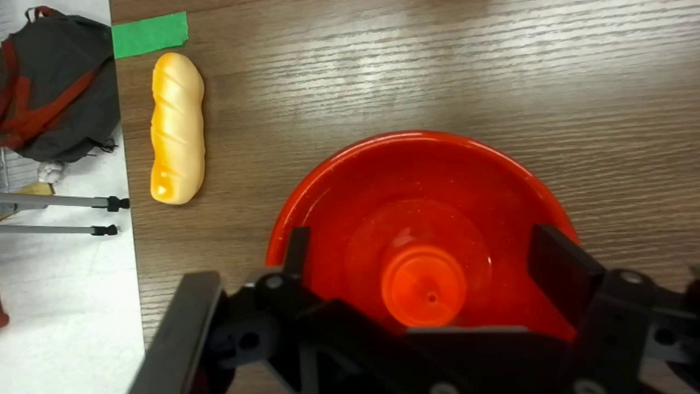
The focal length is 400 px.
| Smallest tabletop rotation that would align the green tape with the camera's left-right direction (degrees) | 7 |
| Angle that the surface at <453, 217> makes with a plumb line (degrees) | 84 |
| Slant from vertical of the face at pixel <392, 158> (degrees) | 24 |
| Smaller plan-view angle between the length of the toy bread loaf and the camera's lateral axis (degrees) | 88 |
